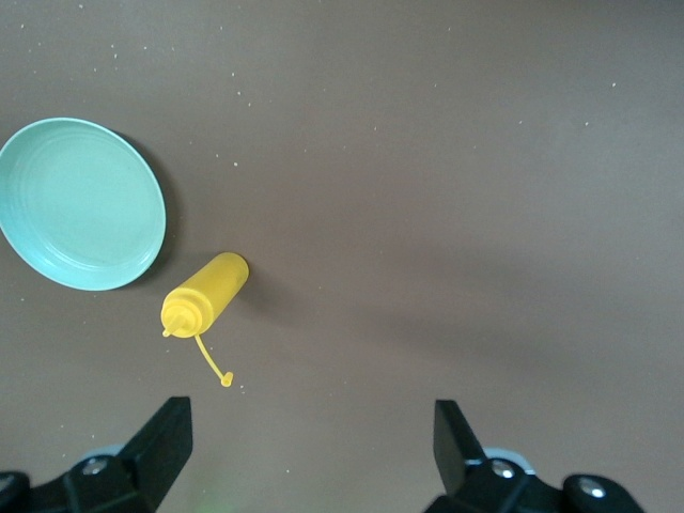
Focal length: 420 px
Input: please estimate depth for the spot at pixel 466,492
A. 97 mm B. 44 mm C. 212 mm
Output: A
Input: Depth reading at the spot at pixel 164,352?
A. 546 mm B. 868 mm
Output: A
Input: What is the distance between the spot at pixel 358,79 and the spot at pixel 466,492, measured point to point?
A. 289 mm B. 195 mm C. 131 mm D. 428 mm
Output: D
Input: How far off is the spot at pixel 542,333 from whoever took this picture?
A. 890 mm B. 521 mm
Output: B
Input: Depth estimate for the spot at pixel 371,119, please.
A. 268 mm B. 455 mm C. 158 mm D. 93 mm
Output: B
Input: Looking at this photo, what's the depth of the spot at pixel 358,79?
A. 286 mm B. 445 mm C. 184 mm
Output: B
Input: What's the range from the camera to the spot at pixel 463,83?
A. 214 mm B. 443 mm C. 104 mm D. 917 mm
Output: B
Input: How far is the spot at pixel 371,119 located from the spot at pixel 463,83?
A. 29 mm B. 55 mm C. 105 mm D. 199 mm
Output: C
